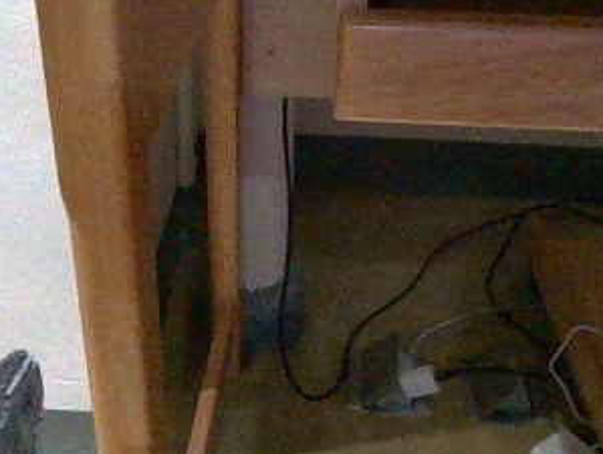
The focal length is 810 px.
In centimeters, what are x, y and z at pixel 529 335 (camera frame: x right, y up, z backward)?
(33.2, -15.8, -118.1)

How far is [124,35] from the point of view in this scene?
357 mm

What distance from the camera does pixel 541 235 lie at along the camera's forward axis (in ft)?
4.31

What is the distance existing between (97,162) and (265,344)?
2.438ft

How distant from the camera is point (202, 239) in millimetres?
995

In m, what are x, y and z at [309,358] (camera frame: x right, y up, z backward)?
(0.011, -0.180, -1.116)

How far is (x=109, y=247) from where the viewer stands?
410 millimetres

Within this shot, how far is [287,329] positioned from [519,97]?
2.651ft

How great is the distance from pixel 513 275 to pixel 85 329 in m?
0.97

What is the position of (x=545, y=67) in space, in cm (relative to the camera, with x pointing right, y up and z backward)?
(10.0, 6.6, -33.1)

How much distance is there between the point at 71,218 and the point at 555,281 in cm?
93.9

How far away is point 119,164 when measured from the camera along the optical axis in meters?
0.38

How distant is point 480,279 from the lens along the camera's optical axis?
1.30m

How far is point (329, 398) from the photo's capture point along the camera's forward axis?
3.482ft

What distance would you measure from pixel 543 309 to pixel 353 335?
30.6cm

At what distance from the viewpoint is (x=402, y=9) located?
13.28 inches

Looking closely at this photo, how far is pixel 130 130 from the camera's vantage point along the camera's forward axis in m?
0.38
